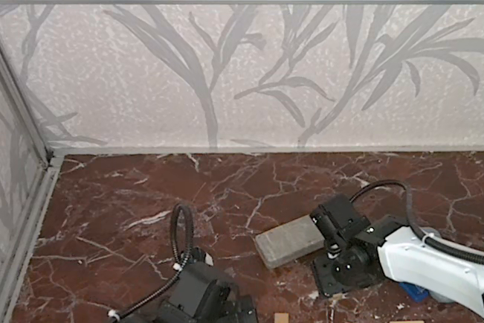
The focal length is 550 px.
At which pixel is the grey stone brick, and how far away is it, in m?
(302, 236), 1.054 m
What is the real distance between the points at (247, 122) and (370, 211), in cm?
34.0
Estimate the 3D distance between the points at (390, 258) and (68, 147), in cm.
88.3
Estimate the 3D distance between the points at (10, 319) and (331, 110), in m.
0.76
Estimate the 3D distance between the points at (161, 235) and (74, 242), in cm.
17.1
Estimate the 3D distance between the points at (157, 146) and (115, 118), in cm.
11.7
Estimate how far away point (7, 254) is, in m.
1.13
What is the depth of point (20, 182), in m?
1.21
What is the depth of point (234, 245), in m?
1.08
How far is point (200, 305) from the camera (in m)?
0.65
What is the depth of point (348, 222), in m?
0.79
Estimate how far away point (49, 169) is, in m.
1.24
